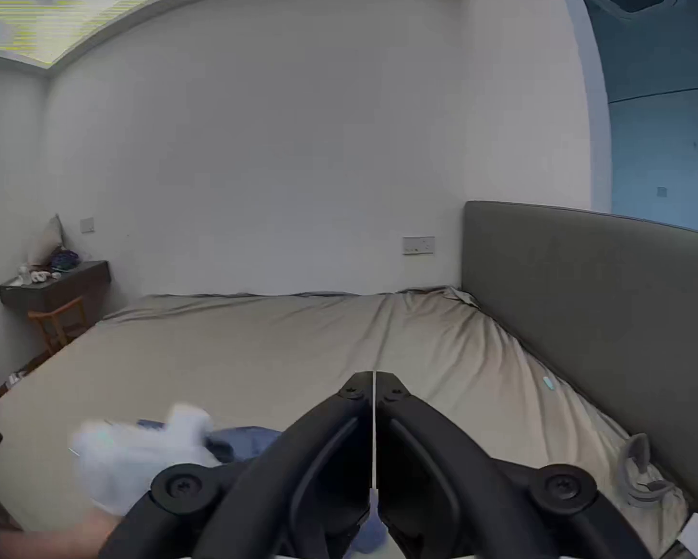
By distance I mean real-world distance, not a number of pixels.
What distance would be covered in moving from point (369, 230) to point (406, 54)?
3.274 feet

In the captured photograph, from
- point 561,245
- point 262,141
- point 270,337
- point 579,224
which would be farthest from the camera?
point 262,141

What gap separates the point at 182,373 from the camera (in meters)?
0.778

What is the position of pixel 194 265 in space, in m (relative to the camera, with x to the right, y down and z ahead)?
(-0.894, -0.070, 1.421)

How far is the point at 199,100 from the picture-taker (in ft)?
3.791

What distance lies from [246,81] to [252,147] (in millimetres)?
384

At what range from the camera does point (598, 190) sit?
0.538 metres

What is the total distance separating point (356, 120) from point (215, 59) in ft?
3.013

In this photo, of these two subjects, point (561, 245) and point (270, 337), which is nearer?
point (561, 245)

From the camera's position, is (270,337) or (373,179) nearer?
(270,337)

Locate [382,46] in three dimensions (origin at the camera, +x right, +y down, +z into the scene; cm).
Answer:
(14.9, -122.8, 109.0)

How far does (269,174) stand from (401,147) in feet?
2.244

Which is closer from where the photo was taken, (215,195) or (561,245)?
(561,245)

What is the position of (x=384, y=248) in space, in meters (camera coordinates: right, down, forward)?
(0.184, -0.163, 1.405)

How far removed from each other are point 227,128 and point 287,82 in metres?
0.396

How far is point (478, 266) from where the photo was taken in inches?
47.53

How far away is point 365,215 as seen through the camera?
135.6 centimetres

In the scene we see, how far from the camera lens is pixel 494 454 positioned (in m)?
0.460

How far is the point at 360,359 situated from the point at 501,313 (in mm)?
613

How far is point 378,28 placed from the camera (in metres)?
1.052

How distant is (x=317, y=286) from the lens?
1.460 meters

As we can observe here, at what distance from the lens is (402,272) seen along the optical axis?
1.442 metres

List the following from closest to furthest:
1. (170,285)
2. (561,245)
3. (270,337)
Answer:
(561,245) → (270,337) → (170,285)
